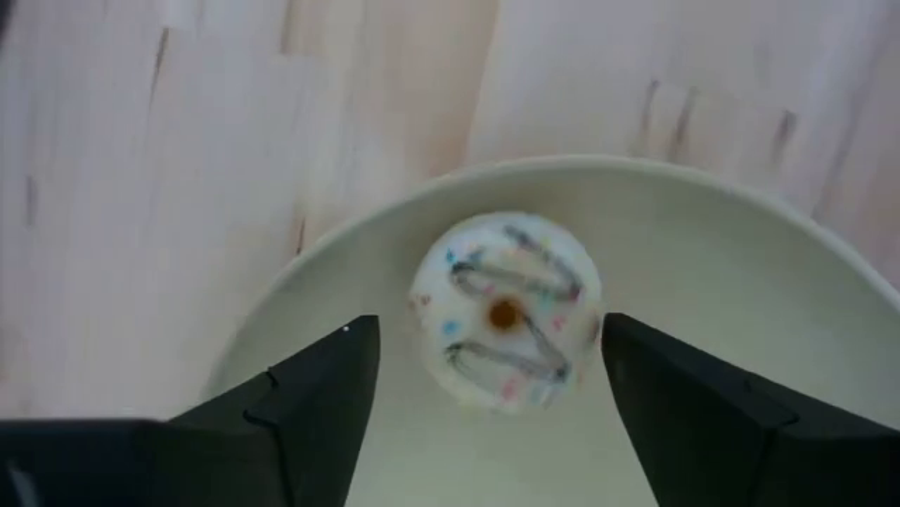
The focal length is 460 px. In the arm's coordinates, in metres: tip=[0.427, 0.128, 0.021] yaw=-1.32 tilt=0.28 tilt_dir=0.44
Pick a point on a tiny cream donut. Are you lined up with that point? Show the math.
Tiny cream donut: at (504, 293)
Spot straight below the gripper: (495, 337)
Offset right in the picture ≈ 0.003 m
Offset up in the picture ≈ 0.011 m
Picture right, in the arm's axes = (cos(yaw), sin(yaw)) = (cos(-1.32), sin(-1.32)) = (0.248, -0.969)
Picture up, in the arm's axes = (-sin(yaw), cos(yaw)) = (0.969, 0.248)
Move = offset right · picture right + offset up · picture up = 0.003 · (0.248, -0.969) + 0.011 · (0.969, 0.248) = (0.011, 0.000) m
Target = tip + move = (0.427, 0.128) + (0.011, 0.000) = (0.438, 0.128) m
Distance to move = √(0.011² + 0.000²) = 0.011 m
Lined up (within 0.02 m)? 0.011 < 0.02, so yes
